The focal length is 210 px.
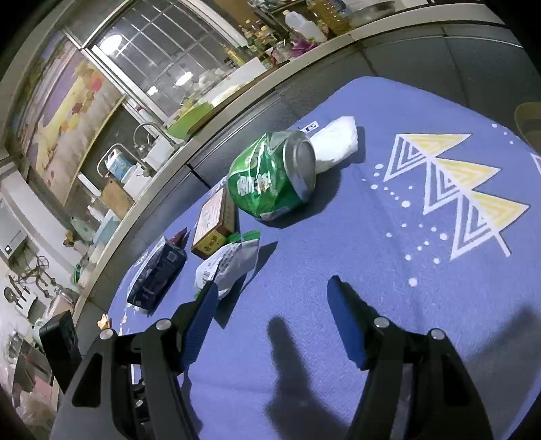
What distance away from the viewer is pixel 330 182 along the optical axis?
184mm

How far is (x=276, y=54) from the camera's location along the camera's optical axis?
2.133 ft

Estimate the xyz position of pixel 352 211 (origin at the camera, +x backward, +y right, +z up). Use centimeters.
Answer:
(-14.7, 6.0, 1.5)

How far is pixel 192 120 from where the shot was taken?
2.470ft

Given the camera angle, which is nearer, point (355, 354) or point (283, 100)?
point (355, 354)

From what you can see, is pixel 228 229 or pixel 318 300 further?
pixel 228 229

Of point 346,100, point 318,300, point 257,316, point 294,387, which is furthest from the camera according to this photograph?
point 346,100

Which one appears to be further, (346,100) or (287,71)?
(287,71)

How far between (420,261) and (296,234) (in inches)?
4.05

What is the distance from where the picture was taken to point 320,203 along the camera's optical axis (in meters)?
0.18

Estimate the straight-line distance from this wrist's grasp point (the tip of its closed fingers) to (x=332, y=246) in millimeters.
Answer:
50

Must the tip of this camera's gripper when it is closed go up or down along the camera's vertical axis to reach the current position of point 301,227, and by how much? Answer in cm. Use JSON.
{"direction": "up", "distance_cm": 4.1}

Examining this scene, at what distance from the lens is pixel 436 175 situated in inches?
4.32

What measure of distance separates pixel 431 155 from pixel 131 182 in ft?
4.63

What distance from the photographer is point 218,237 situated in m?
0.23

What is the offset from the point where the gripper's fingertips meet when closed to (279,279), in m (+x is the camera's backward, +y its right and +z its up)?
(-0.028, 0.004, 0.000)

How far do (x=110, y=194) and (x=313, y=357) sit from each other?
146.8 cm

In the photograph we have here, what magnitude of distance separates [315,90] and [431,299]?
0.69 metres

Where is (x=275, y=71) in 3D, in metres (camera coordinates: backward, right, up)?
(-0.506, 0.007, 0.500)

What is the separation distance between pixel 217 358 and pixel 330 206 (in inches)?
6.26

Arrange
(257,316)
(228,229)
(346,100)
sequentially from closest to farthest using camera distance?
(257,316), (228,229), (346,100)

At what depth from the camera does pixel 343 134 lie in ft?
0.63

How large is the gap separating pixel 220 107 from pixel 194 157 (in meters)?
0.18

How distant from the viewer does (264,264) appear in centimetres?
17.8

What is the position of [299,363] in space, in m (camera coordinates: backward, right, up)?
(-0.105, 0.016, -0.078)

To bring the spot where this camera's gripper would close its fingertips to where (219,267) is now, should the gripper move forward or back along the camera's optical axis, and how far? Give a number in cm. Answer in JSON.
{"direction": "forward", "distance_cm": 4.6}

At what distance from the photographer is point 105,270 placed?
2.562 ft
